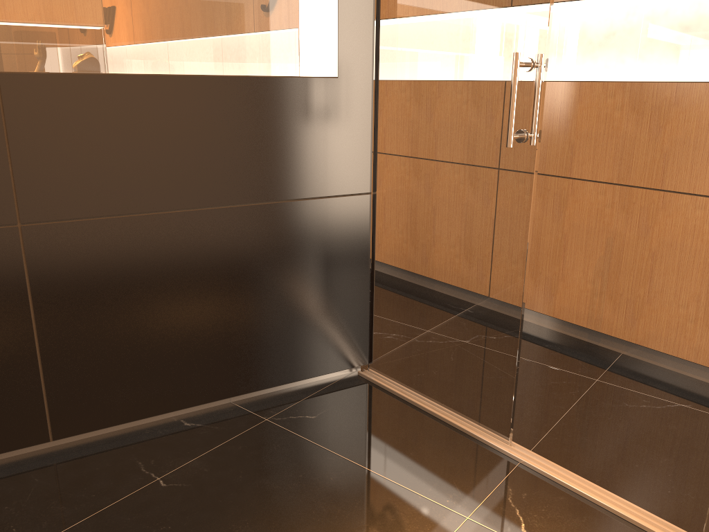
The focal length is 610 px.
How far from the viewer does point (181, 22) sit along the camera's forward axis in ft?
7.50

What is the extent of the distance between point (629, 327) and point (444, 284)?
51.7 inches

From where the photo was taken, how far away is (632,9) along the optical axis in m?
3.00

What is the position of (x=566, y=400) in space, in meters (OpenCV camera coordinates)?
(1.00, 0.64, 2.90)

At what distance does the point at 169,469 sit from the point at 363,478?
745 millimetres

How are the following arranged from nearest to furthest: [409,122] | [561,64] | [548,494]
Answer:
[548,494] < [409,122] < [561,64]

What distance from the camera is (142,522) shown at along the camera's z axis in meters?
2.07

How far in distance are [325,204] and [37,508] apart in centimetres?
162

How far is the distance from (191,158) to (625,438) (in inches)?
84.1

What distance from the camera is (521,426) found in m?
2.68

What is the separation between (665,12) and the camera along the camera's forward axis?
2.89m

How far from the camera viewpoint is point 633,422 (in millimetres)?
2722

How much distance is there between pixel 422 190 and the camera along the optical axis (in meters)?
2.62

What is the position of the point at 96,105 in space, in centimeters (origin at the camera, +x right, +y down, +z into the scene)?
(-93, -58, 221)

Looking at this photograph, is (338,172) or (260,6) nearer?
(260,6)

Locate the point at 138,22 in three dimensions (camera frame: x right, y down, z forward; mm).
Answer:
(-778, -878, 2215)

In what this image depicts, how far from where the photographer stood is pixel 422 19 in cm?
245

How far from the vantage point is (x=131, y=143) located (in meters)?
2.30

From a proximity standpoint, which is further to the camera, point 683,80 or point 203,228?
point 683,80

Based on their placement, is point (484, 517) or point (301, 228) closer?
point (484, 517)

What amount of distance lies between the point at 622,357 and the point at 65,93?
2.98 meters

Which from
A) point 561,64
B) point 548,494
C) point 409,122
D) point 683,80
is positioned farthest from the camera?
point 561,64

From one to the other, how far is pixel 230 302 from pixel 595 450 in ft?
5.39
